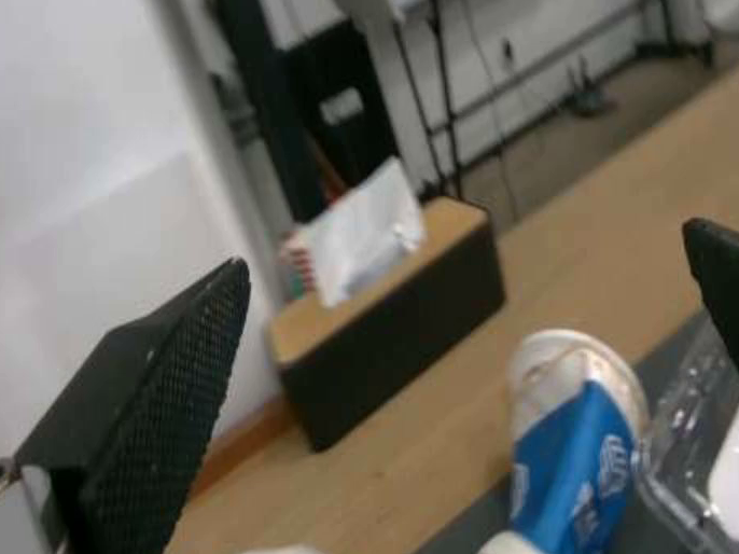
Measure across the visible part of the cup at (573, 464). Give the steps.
Actual size ≈ 7.4 cm
Opposite edges: (511, 454), (634, 475)
Size in pixels = √((634 − 511)² + (475 − 454)²) = 125 px
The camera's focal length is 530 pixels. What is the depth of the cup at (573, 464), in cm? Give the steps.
Distance = focal length × actual size / size in pixels = 530 × 7.4 / 125 = 31.4 cm
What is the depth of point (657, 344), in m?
0.430
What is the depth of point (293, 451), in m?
0.497
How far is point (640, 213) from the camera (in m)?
0.587
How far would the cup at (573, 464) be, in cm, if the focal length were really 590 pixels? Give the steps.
Distance = focal length × actual size / size in pixels = 590 × 7.4 / 125 = 34.9 cm
